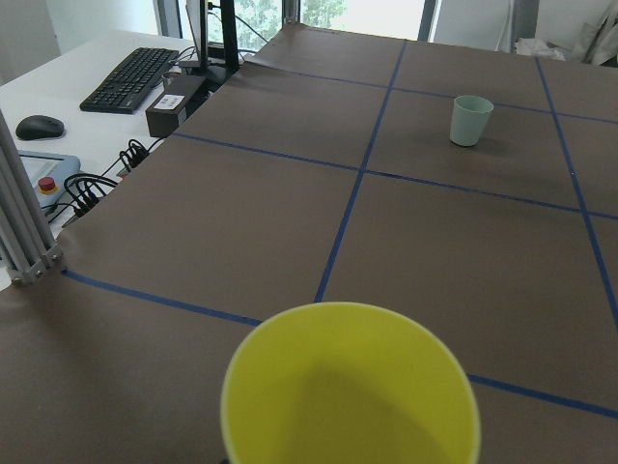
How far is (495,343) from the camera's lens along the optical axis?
56.3cm

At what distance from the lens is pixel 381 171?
85.0 cm

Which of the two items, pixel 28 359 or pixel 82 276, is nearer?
pixel 28 359

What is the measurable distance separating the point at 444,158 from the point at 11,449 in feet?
2.67

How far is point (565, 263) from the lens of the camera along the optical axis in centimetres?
68.5

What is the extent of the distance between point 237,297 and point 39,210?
0.917ft

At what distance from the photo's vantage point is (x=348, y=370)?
168 millimetres

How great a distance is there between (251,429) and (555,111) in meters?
1.18

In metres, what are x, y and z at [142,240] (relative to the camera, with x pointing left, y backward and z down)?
(0.251, -0.676, 0.010)

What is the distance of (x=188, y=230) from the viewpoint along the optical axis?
2.291 ft

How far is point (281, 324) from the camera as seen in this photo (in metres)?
0.16

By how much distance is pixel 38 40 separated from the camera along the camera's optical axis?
212.6 centimetres

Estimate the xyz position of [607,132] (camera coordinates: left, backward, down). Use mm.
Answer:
(-680, -1015, -230)

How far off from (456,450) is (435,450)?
0.038 ft

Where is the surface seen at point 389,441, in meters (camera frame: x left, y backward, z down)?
(-0.030, -0.166, 0.077)

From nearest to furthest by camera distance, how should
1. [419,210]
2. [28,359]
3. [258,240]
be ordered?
[28,359] < [258,240] < [419,210]

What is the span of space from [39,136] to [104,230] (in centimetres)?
54.0

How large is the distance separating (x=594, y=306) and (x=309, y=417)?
60.0 cm

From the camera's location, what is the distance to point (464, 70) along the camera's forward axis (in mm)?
1262

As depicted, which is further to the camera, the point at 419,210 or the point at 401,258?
the point at 419,210

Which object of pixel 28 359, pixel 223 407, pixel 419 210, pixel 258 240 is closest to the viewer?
pixel 223 407

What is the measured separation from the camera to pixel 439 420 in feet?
0.49

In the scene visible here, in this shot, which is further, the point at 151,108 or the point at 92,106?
the point at 92,106
